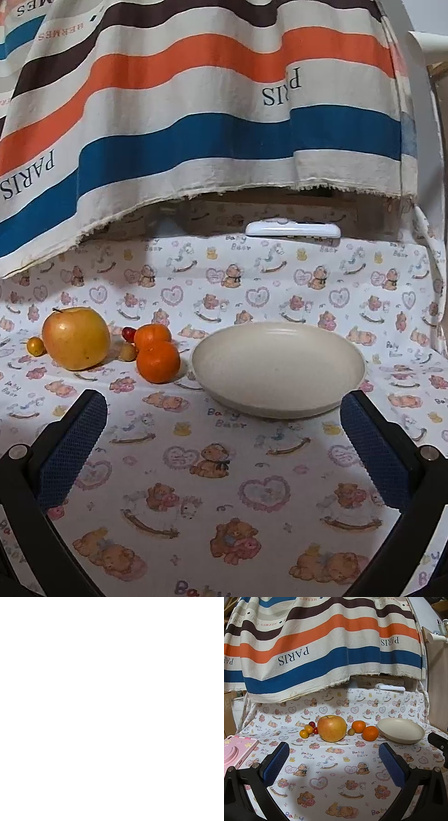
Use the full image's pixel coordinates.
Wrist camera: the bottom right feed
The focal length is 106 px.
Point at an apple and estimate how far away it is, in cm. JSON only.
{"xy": [331, 728], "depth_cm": 28.5}
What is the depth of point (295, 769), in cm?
19.5
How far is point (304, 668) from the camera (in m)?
0.339
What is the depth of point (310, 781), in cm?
16.9
